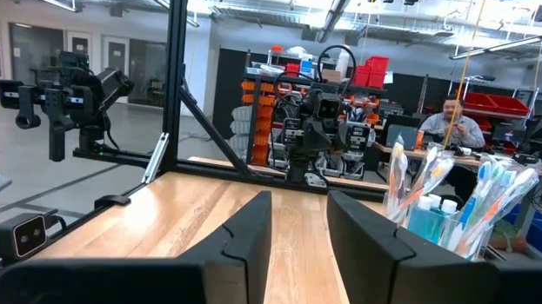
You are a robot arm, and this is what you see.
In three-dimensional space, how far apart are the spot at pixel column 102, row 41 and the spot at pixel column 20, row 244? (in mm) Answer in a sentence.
The distance separating the spot at pixel column 102, row 41 and the spot at pixel column 20, row 244 is roughly 5389 mm.
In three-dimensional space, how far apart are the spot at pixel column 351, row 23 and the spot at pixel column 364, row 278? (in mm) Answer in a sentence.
The distance separating the spot at pixel column 351, row 23 and the spot at pixel column 364, row 278 is roughly 5173 mm.
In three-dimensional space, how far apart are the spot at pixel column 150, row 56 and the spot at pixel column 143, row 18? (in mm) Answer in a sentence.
The distance separating the spot at pixel column 150, row 56 and the spot at pixel column 143, row 18 is roughly 614 mm.
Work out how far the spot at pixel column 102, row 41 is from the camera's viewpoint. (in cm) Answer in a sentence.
In this image, the depth of the spot at pixel column 102, row 41 is roughly 469.0 cm.
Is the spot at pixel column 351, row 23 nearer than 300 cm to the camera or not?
no
